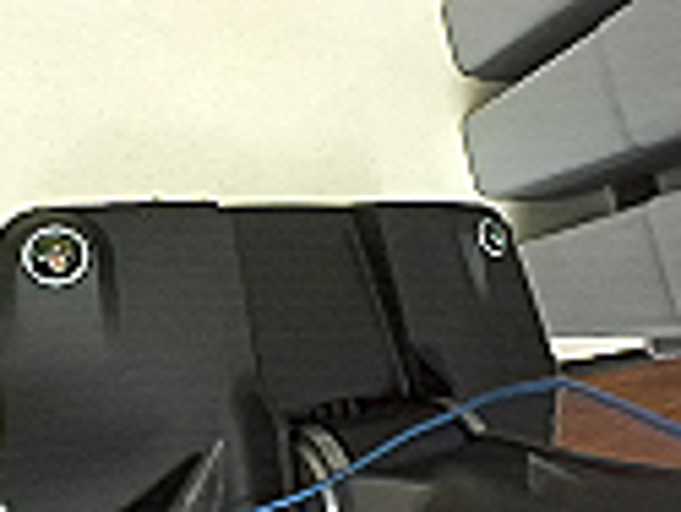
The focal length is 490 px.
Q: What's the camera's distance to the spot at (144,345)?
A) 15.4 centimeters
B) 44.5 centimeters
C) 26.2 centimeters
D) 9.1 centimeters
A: B
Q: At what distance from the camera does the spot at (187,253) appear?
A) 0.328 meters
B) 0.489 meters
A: B
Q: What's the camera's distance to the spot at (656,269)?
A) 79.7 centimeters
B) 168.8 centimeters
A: A
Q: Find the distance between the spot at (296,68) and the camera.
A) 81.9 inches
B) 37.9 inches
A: B
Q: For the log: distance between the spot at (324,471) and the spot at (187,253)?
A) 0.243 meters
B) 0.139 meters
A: A
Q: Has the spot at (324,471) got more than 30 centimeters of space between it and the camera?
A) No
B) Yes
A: B
